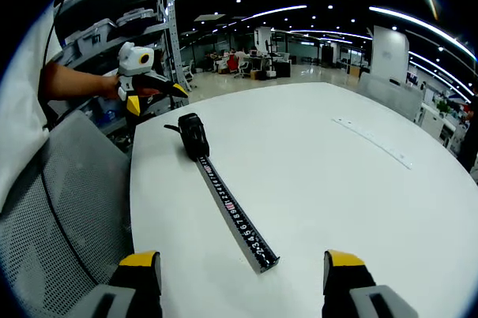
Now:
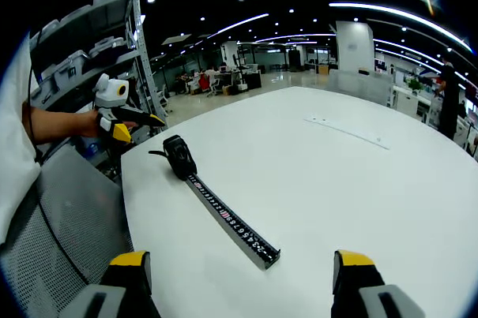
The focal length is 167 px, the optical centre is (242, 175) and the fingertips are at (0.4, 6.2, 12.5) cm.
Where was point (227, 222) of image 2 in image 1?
[231, 216]
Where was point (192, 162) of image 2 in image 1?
[205, 144]
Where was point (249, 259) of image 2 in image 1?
[246, 259]
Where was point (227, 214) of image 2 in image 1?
[233, 206]
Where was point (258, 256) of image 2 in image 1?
[255, 259]
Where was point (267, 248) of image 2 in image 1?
[267, 252]
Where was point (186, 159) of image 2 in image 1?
[200, 140]
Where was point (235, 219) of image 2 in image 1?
[240, 213]
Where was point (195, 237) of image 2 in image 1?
[195, 224]
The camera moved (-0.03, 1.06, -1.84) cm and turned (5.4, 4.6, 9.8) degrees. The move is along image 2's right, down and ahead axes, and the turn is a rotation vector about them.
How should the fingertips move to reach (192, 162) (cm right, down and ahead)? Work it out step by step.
Same point in image 1: (205, 144)
Lens distortion: small
Without the rotation = (205, 144) rotated by (-5.4, -4.6, -9.8) degrees = (188, 167)
Disparity in y = 167 − 162 = 5 px, too small to triangulate
Depth by eye ≈ 33.8 cm
Right of the camera ≈ -10.6 cm
Down from the camera ≈ -2.6 cm
From the fingertips = (right, down, depth) − fingertips = (-10.6, -2.6, 33.8) − (0.4, 6.2, 12.5) = (-11.0, -8.8, 21.3) cm
If I closed now, would that point be between the fingertips? no
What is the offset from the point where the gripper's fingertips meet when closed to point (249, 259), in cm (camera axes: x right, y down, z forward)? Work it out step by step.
Same point in image 1: (246, 259)
Lens distortion: small
Without the rotation = (246, 259) rotated by (-5.4, -4.6, -9.8) degrees = (249, 279)
Disparity in y = 279 − 259 = 20 px
Pixels from centre = 279 − 175 = 104 px
Depth = (focal length × move down − pixels from centre × move ahead) ÷ disparity = (167 × 1.06 − 104 × (-1.84)) ÷ 20 = (177.02 − (-191.36)) ÷ 20 = 368.38 ÷ 20 = 18.4 cm
Right of the camera ≈ 0.8 cm
Down from the camera ≈ 10.1 cm
From the fingertips = (right, down, depth) − fingertips = (0.8, 10.1, 18.4) − (0.4, 6.2, 12.5) = (0.4, 3.9, 5.9) cm
If I closed now, would that point be between the fingertips? no
